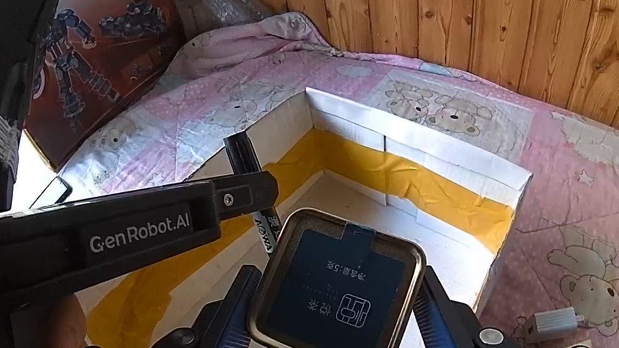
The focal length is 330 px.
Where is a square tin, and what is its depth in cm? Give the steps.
Location: (336, 295)
Opposite edges: (265, 269), (408, 321)
Apparent size = √((408 - 265)² + (321 - 269)²) = 152 px
Actual size ≈ 4.7 cm
Distance = focal length · actual size / apparent size = 330 · 4.7 / 152 = 10.2 cm
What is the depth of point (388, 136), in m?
0.28
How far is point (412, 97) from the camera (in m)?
0.49
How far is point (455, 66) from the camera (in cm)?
51.9
